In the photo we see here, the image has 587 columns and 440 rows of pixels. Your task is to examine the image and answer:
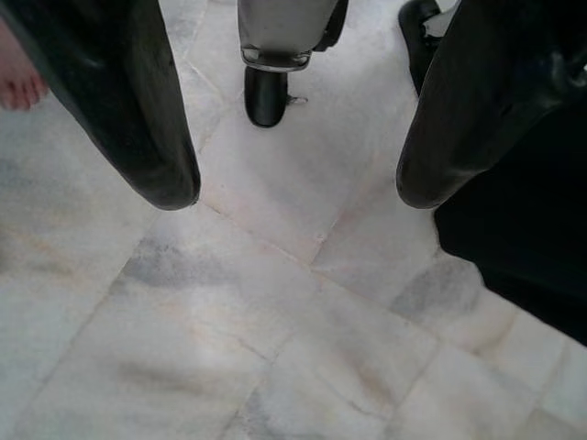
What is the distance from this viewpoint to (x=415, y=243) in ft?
2.202

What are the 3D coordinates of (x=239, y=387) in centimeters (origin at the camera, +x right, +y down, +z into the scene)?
(-9.4, 29.2, 65.4)

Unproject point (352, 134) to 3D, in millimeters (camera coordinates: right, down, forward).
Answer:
(106, -158, 632)

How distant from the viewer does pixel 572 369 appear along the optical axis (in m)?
0.787

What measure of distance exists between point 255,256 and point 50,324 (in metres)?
0.361

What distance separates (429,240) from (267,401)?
0.421m

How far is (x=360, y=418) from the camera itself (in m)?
0.688

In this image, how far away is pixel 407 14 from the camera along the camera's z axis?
0.613 m

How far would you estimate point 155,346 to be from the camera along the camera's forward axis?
0.631 metres

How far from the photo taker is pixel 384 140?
0.639m

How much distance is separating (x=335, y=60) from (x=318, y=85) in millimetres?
52

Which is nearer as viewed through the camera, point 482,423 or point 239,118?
point 239,118

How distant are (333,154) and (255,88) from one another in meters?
0.171

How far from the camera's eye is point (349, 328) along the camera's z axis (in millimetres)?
669

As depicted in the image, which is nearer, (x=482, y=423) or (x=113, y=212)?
(x=113, y=212)

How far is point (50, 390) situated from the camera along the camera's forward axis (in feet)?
2.017

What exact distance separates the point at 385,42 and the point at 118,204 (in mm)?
530

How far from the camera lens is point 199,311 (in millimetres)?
636

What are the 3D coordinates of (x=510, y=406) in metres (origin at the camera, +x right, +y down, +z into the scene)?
(0.466, 0.387, 0.765)

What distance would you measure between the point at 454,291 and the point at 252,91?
0.518 m

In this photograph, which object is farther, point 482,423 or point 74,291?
point 482,423
